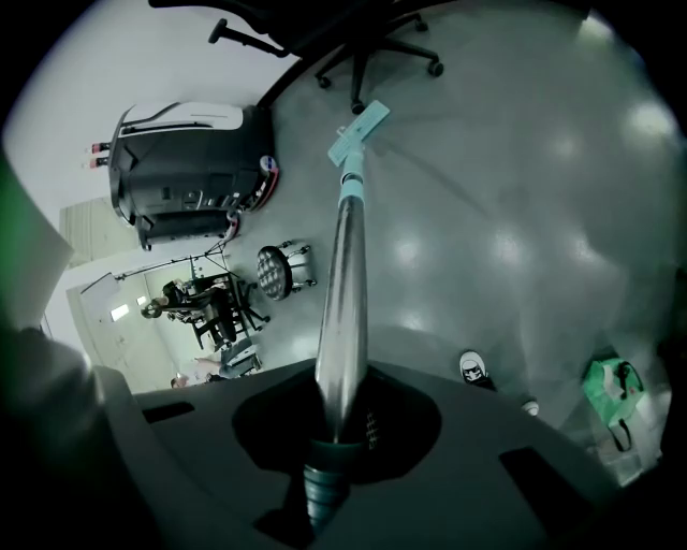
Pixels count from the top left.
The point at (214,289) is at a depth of 136 cm.
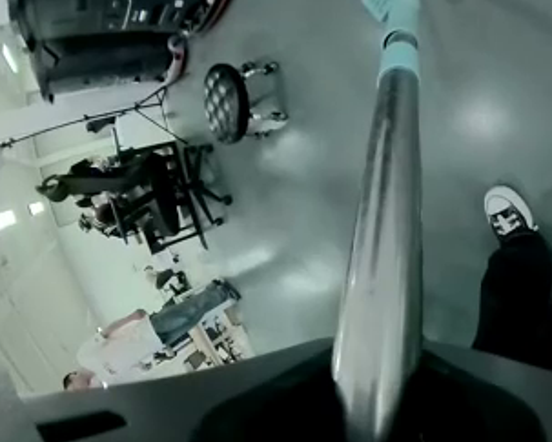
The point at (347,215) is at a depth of 106 cm.
